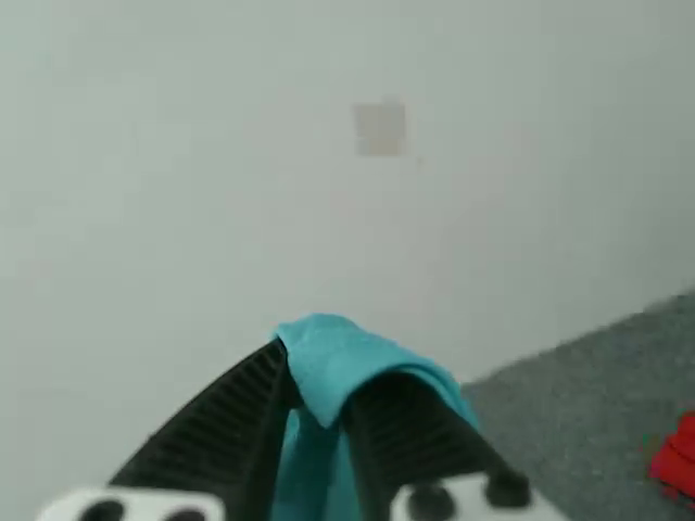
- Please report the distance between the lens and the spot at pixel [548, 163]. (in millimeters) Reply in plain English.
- About 572 millimeters.
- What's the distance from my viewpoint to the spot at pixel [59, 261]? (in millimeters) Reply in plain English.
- 461 millimeters.
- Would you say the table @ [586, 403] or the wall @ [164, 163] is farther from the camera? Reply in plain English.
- That would be the table.
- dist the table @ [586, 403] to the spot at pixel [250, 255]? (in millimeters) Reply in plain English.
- Straight line: 417 millimeters.
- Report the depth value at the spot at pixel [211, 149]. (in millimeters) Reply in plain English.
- I'd estimate 472 millimeters.
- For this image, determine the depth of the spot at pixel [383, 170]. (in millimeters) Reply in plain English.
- Close to 523 millimeters.
